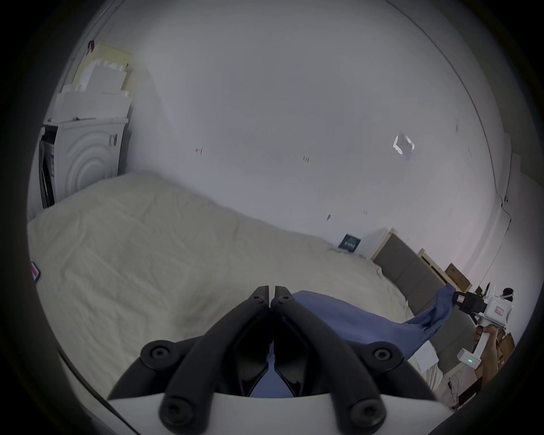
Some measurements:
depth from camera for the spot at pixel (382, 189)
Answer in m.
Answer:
Approximately 1.045 meters.
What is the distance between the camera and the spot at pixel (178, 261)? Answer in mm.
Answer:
About 468 millimeters from the camera.
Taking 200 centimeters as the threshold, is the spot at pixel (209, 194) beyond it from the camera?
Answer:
No
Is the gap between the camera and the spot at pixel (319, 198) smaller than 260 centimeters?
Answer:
Yes
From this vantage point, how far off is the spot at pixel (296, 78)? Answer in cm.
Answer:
The spot at pixel (296, 78) sits about 72.2 centimeters away.
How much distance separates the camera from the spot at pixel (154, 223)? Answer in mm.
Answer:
Looks like 550 millimeters.
